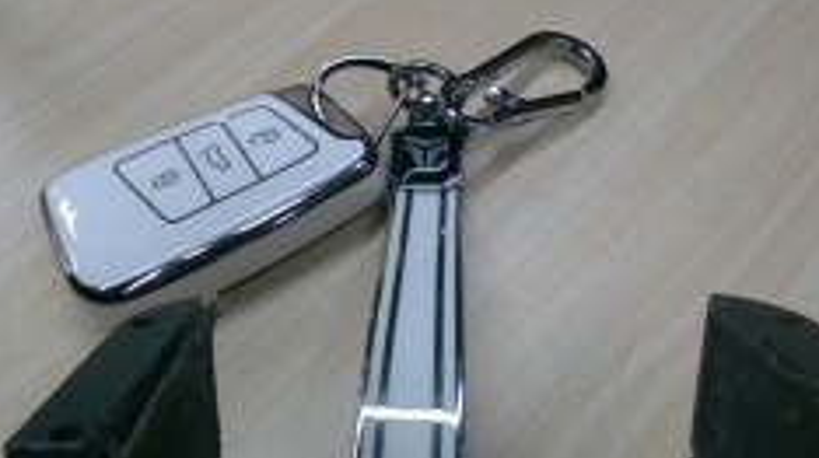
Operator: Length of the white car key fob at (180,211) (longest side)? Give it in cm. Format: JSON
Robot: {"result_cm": 6.4}
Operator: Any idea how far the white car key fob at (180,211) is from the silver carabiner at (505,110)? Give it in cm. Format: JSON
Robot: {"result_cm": 7.0}
